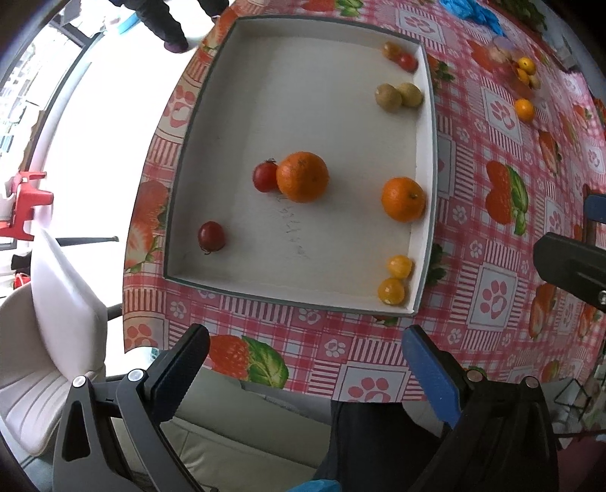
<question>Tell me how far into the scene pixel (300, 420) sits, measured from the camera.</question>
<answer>26.5 inches</answer>
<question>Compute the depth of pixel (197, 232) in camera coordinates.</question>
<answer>7.9 inches</answer>
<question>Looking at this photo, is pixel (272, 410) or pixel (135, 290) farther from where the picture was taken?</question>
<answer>pixel (272, 410)</answer>
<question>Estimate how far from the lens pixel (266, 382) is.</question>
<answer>8.3 inches</answer>
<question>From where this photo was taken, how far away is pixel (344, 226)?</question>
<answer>7.9 inches</answer>
